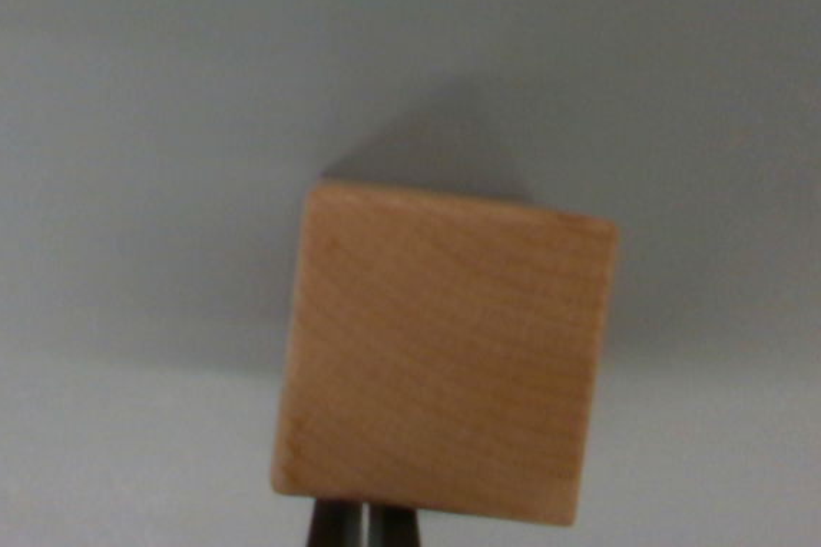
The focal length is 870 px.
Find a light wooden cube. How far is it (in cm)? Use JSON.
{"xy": [446, 331], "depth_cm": 12.1}
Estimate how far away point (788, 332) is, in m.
0.168
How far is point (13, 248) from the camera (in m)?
0.159
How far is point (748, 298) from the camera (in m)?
0.167
